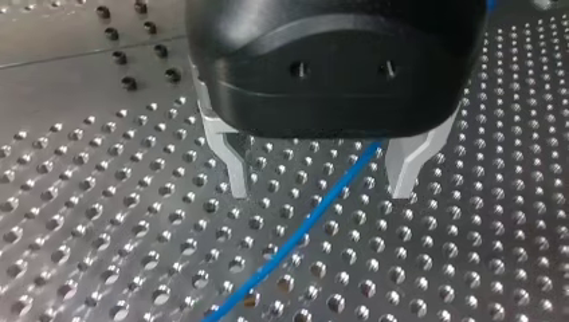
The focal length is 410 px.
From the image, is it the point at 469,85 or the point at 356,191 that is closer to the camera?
the point at 356,191

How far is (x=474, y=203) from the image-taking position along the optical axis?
0.269 meters

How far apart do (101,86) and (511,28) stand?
385 millimetres

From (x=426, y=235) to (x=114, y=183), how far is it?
18.9 centimetres

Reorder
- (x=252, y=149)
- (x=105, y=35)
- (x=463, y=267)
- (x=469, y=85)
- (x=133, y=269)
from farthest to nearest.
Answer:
(x=469, y=85)
(x=105, y=35)
(x=252, y=149)
(x=463, y=267)
(x=133, y=269)

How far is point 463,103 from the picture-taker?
0.330 meters

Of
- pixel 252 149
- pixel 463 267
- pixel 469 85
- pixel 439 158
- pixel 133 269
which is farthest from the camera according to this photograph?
pixel 469 85

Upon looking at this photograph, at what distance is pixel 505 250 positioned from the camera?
0.250 m

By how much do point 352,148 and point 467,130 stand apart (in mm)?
96

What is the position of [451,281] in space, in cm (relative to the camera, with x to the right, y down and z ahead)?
(9.2, 6.1, 23.2)

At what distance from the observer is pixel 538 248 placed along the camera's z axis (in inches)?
10.00

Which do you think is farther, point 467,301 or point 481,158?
point 481,158

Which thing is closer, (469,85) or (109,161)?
(109,161)

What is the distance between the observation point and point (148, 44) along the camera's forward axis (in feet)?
1.050

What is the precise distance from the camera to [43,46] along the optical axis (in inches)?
11.93

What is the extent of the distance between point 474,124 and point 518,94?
6.6 cm

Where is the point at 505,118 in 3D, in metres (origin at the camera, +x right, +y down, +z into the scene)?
(0.171, -0.044, 0.325)

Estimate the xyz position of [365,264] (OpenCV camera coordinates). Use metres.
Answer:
(0.043, 0.052, 0.231)

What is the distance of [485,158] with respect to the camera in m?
0.295

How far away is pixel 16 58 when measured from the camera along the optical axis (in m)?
0.292

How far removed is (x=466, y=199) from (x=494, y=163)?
46 mm

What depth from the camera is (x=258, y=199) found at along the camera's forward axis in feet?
0.813

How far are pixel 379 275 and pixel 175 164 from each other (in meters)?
0.140
